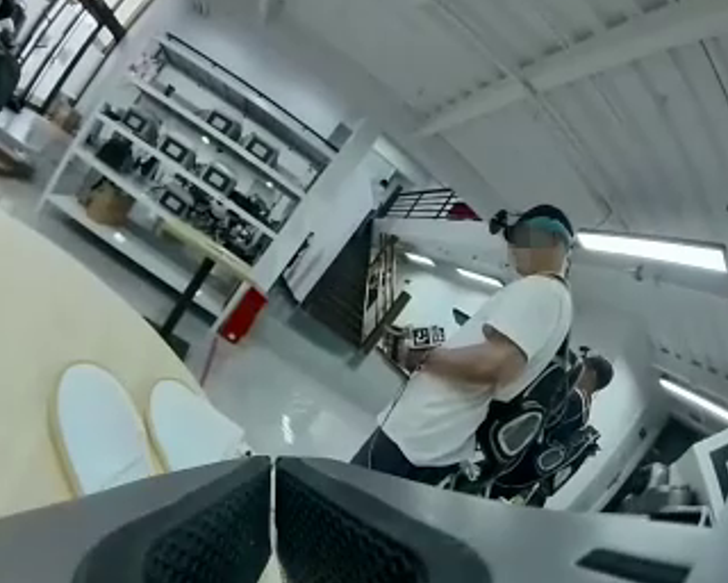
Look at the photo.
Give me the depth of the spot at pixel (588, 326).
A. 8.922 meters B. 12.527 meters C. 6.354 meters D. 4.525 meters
D. 4.525 meters
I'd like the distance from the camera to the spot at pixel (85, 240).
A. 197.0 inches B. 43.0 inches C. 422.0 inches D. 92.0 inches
D. 92.0 inches
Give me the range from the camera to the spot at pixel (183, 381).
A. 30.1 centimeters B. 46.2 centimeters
B. 46.2 centimeters
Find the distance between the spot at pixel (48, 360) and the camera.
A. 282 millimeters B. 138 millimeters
A. 282 millimeters
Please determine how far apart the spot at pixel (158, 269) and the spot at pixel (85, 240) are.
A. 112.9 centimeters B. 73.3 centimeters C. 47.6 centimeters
B. 73.3 centimeters
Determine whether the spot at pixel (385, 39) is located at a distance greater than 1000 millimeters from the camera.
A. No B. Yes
B. Yes
